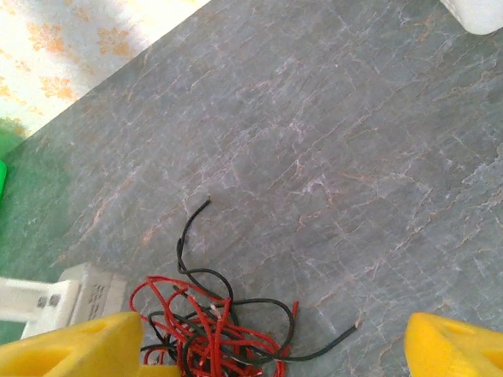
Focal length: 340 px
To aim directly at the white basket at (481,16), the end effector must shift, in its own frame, up.
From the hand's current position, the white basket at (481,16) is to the right.
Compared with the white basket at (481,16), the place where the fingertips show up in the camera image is lower.
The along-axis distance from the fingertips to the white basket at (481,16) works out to 8.3 inches.
